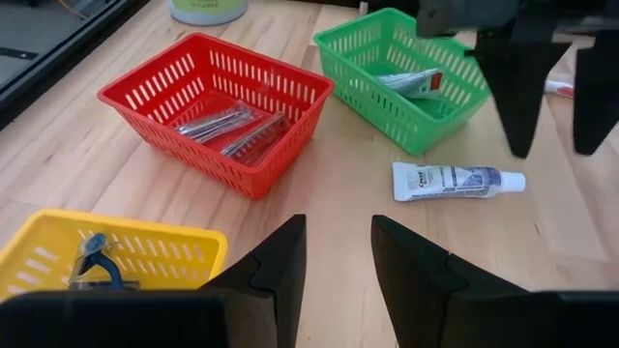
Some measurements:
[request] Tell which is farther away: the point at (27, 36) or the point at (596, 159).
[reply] point at (27, 36)
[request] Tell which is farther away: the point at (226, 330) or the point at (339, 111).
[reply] point at (339, 111)
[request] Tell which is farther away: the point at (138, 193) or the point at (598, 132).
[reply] point at (138, 193)
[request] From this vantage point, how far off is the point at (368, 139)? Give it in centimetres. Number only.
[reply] 30
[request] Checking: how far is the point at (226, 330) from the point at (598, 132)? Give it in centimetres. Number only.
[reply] 26
